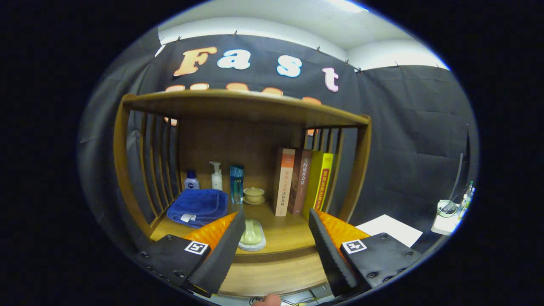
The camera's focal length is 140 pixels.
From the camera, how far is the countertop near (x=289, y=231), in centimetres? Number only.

41.0

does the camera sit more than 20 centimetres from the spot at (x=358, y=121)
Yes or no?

yes

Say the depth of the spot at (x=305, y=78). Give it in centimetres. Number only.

104.1

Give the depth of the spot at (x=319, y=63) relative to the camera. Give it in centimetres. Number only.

107.7

